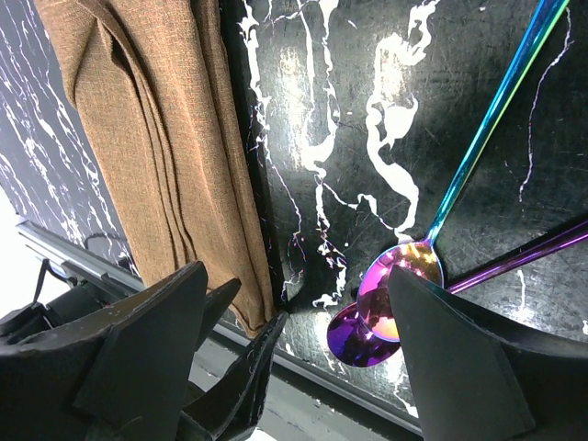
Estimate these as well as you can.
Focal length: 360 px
how much further does the gripper need to advance to be level with the fabric at (143, 62)
Answer in cm.
13.3 cm
Tell me which way, left or right, the TCP should go for the spoon at (417, 256).
right
Find the left/right offset of the fabric at (143, 62) relative to the tips of the gripper. Answer in cm.
left by 9.1 cm
